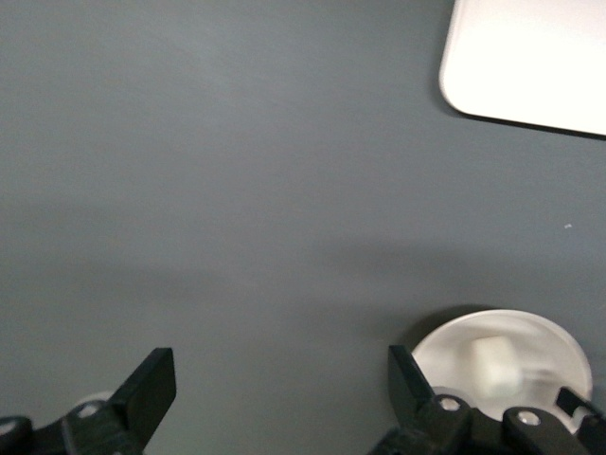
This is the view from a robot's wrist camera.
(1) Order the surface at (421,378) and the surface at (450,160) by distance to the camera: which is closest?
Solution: The surface at (421,378).
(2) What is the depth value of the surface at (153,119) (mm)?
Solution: Roughly 379 mm.
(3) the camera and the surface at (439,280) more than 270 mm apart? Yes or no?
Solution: Yes.
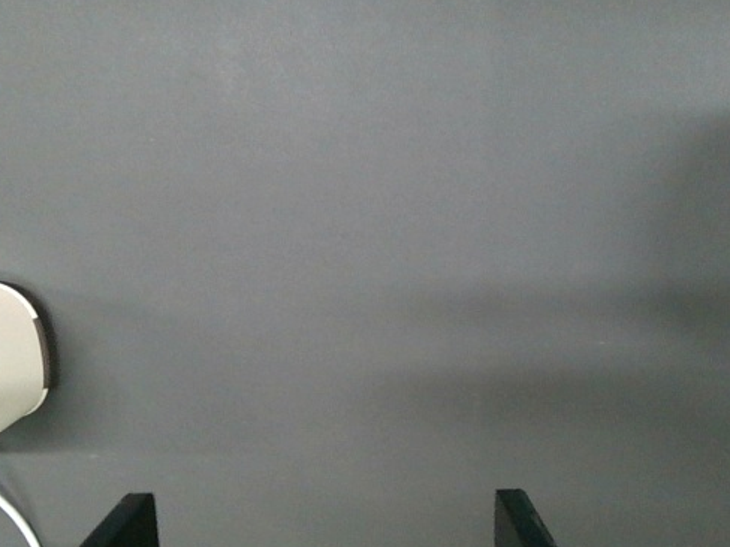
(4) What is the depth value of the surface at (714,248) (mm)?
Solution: Roughly 491 mm.
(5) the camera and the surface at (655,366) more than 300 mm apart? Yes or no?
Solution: Yes.
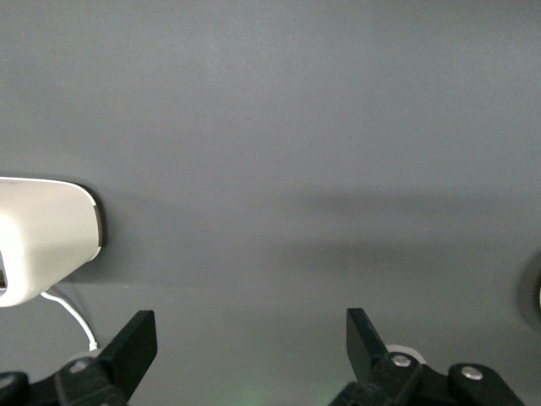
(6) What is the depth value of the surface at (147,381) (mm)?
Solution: Roughly 619 mm.
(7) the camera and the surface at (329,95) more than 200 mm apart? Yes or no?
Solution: Yes.
